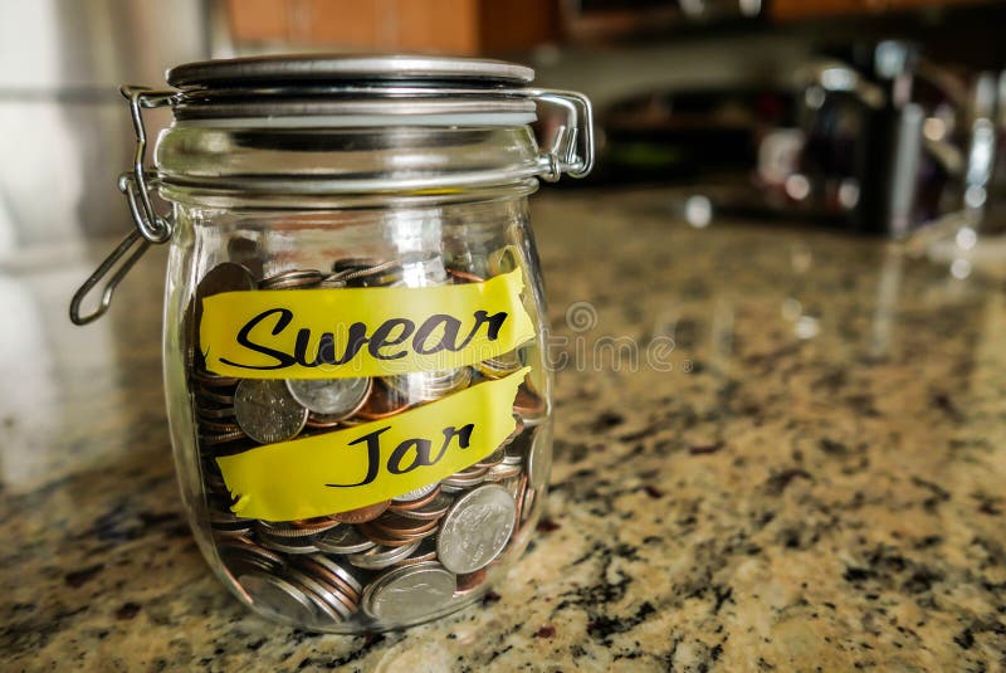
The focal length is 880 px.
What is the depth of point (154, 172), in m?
0.224
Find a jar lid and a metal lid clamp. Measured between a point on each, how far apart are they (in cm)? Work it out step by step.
Jar lid: at (352, 89), depth ≈ 19.1 cm
Metal lid clamp: at (160, 225), depth ≈ 23.2 cm
Offset across the image ≈ 6.2 cm
Depth offset = 23.2 - 19.1 = 4.1 cm
Straight-line distance = sqrt(offset across the image^2 + depth offset^2) = sqrt(6.2^2 + 4.1^2) = 7.4 cm
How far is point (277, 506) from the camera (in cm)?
21.0
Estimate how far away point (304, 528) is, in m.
0.213
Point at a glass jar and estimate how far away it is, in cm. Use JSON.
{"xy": [352, 323], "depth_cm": 20.2}
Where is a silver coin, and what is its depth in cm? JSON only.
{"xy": [409, 593], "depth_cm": 22.1}
